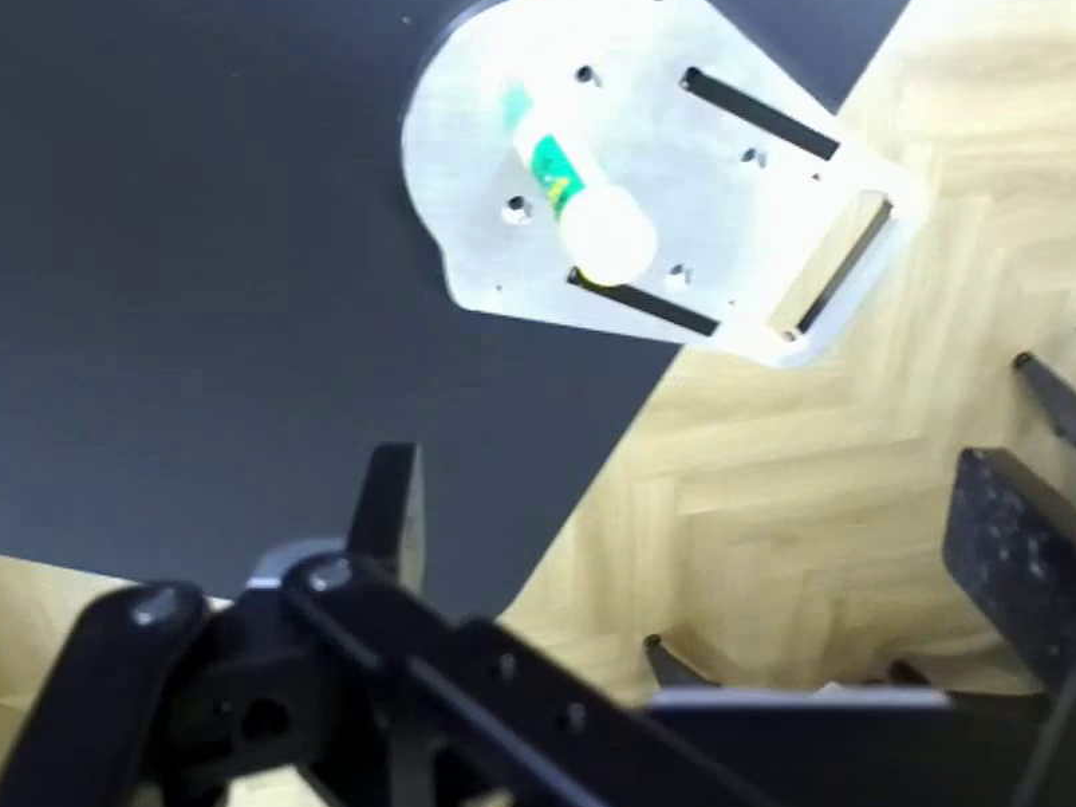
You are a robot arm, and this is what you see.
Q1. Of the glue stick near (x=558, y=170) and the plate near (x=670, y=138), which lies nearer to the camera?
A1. the glue stick

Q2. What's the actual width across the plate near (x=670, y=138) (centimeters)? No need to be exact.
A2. 18 cm

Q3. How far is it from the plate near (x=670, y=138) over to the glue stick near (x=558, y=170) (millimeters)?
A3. 93 mm

